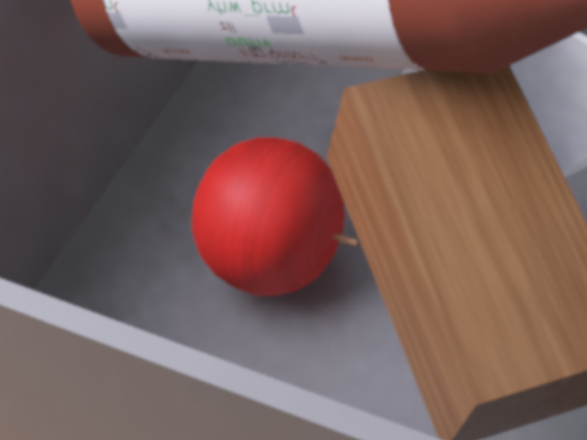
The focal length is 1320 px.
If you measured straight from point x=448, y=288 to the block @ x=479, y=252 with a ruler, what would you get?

approx. 1.6 cm

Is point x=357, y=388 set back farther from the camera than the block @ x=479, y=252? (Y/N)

Y

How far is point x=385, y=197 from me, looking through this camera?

approx. 41.0 cm

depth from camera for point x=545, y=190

approx. 41.2 cm

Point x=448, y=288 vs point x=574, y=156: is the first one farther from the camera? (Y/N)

N

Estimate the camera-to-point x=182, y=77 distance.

approx. 63.5 cm

